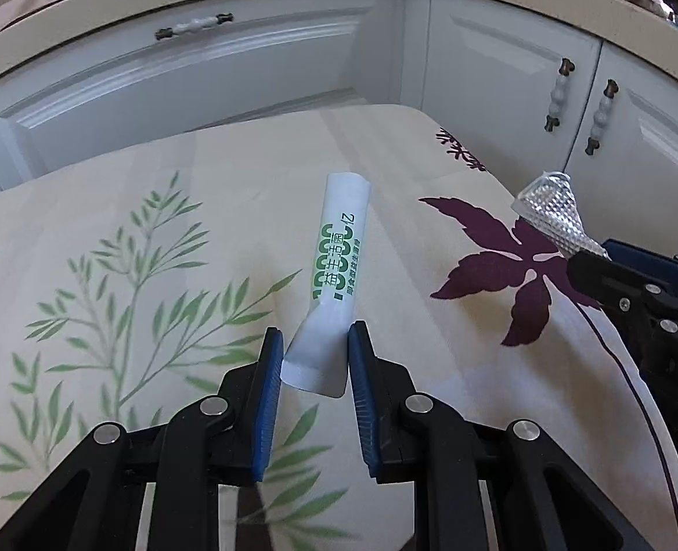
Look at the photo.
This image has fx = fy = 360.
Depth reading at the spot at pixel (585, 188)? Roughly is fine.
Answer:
443 mm
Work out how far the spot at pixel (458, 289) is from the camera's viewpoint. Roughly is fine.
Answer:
186 mm
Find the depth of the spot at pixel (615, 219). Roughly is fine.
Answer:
413 mm
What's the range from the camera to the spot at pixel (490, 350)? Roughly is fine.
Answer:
162 mm
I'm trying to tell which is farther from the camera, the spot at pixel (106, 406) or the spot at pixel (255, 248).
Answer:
The spot at pixel (255, 248)
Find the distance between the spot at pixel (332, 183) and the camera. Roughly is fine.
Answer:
155 mm
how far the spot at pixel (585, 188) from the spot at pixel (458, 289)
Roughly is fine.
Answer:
430 mm
